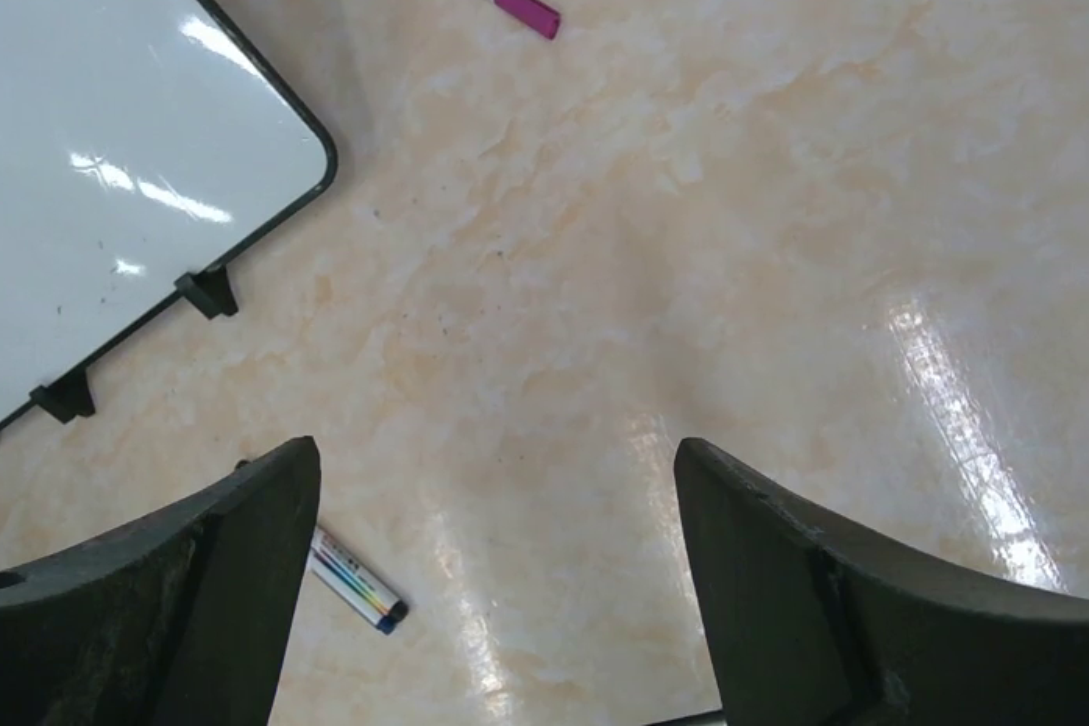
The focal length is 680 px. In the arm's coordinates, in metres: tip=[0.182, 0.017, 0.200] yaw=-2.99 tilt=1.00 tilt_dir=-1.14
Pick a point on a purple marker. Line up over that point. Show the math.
Purple marker: at (535, 14)
Where the gripper would land: (662, 427)
Offset right in the image ≈ -0.060 m
Offset up in the image ≈ 0.214 m
Image right, in the arm's axes = (cos(yaw), sin(yaw)) = (cos(-2.99), sin(-2.99)) = (-0.989, -0.151)
Image up, in the arm's axes = (-sin(yaw), cos(yaw)) = (0.151, -0.989)
Move = offset right · image right + offset up · image up = -0.060 · (-0.989, -0.151) + 0.214 · (0.151, -0.989) = (0.092, -0.203) m
Goal = tip + move = (0.182, 0.017) + (0.092, -0.203) = (0.274, -0.186) m
Distance to move = √(0.092² + (-0.203)²) = 0.223 m
Already lined up (within 0.02 m)? 0.223 ≥ 0.02, so no
